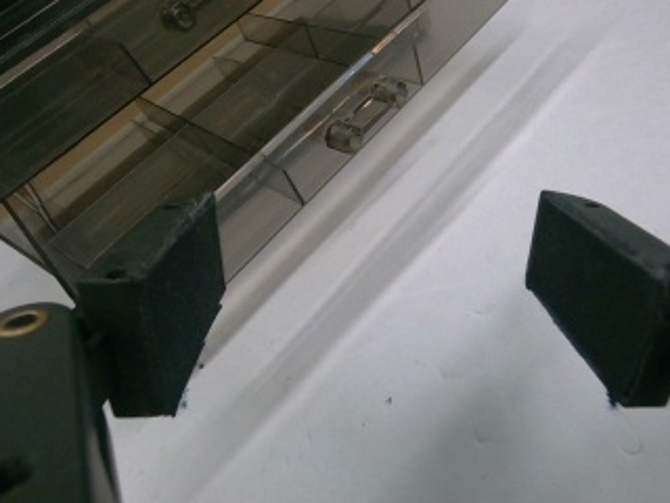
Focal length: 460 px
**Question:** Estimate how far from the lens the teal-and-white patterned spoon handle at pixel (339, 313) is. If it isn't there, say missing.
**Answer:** missing

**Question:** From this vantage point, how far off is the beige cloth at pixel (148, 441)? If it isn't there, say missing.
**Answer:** missing

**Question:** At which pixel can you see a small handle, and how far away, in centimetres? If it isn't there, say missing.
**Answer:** (365, 112), 16.0cm

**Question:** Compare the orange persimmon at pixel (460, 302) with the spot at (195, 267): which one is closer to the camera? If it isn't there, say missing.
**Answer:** missing

